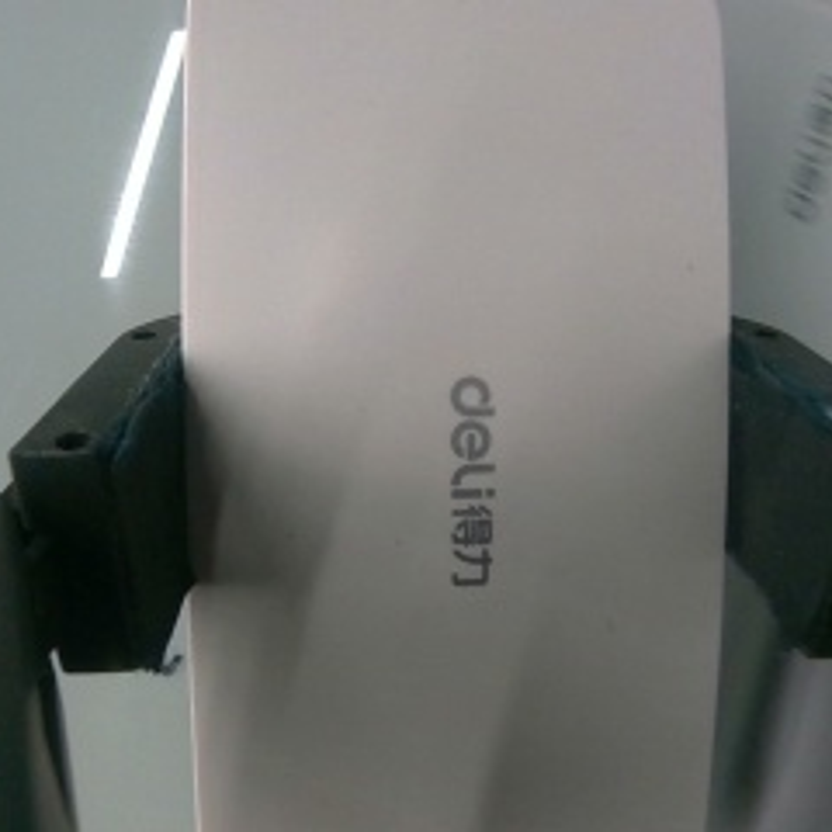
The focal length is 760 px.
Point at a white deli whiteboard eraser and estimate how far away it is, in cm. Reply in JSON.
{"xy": [455, 296], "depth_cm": 8.5}
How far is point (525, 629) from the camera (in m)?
0.09
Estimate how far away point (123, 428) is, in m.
0.07
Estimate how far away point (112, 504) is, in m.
0.07
